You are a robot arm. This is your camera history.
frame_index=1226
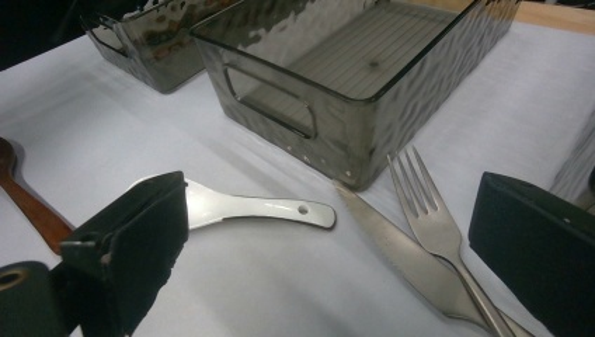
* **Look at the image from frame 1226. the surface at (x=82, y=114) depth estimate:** 30.2 centimetres.
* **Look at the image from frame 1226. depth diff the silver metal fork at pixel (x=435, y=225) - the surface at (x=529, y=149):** -3.2 centimetres.
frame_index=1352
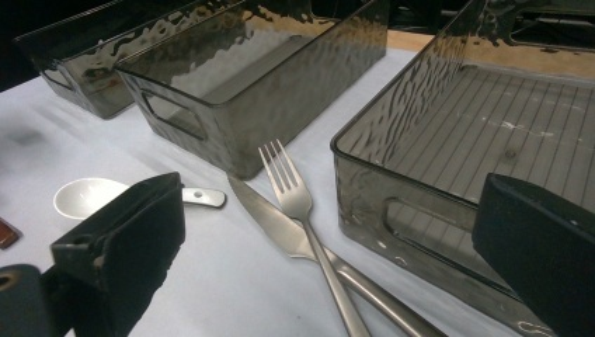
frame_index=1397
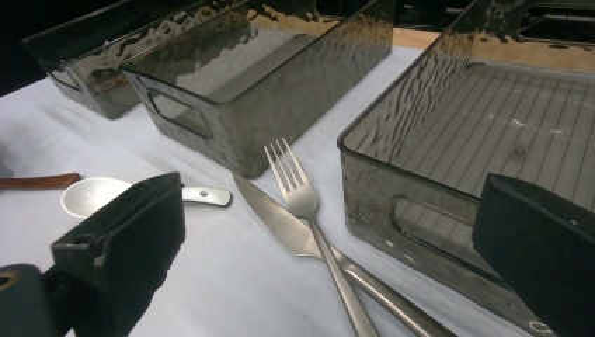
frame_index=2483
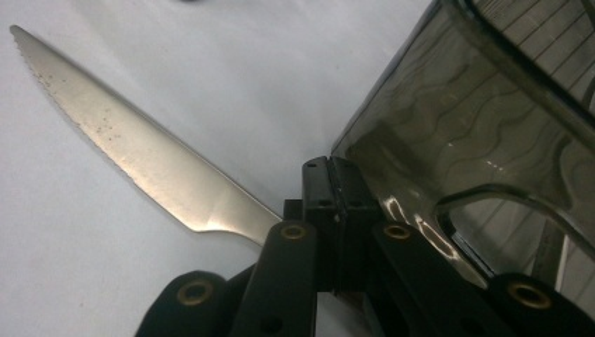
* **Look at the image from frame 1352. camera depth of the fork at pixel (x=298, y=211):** 22.0 centimetres.
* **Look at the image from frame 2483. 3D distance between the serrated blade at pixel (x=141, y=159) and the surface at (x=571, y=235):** 11.6 centimetres.
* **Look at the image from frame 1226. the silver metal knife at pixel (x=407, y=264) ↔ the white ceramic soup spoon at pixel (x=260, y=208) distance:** 9.0 centimetres.
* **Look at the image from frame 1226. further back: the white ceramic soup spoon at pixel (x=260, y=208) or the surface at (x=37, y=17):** The surface at (x=37, y=17).
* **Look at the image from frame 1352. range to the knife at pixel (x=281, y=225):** 21.6 centimetres.
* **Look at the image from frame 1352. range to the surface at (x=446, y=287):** 16.7 centimetres.
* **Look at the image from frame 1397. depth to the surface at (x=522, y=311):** 14.1 centimetres.
